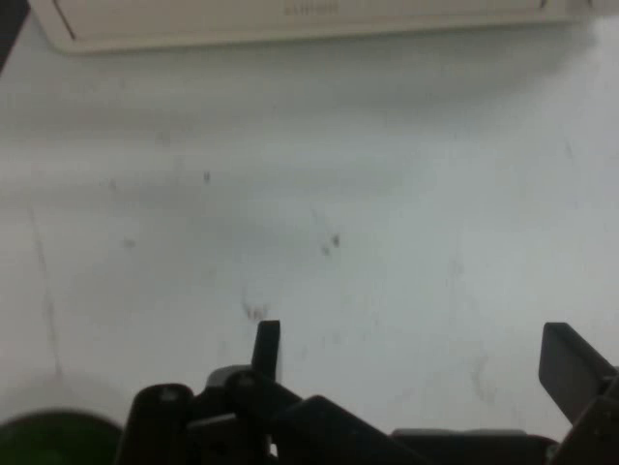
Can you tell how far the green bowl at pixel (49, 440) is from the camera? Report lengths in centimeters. About 35 cm.
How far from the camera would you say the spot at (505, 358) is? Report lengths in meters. About 0.43 m.
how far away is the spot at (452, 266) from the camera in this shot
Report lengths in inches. About 18 in.
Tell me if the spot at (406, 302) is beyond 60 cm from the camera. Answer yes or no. No.
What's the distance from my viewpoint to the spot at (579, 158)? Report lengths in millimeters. About 491 mm.
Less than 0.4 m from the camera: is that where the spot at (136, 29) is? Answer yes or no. No.
